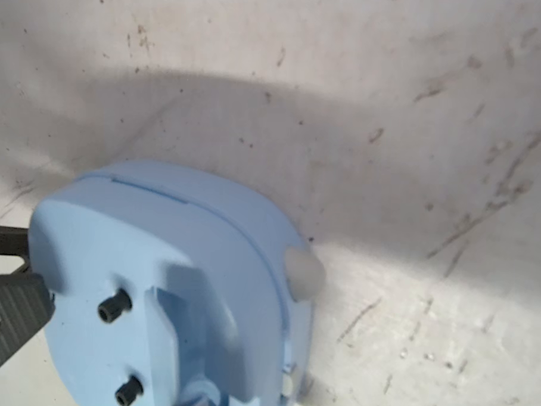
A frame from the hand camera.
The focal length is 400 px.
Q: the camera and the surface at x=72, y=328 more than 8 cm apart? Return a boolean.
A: true
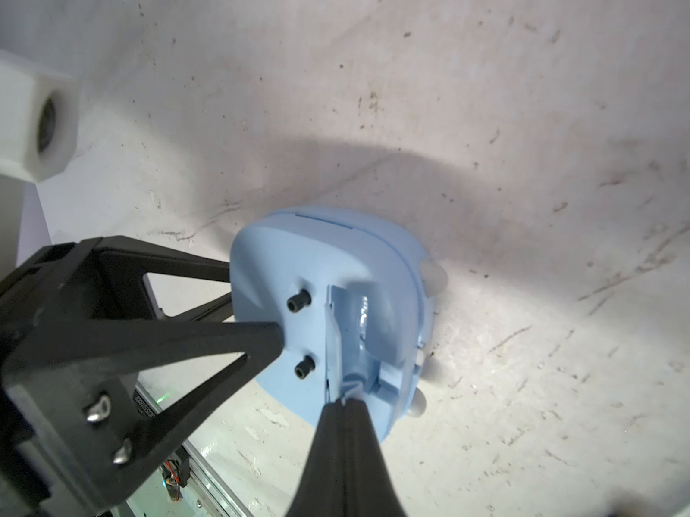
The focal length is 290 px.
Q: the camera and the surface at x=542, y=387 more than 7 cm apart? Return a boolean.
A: true
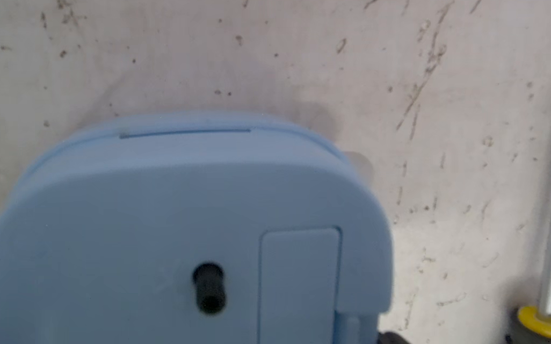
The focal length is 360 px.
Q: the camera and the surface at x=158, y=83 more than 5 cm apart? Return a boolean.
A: true
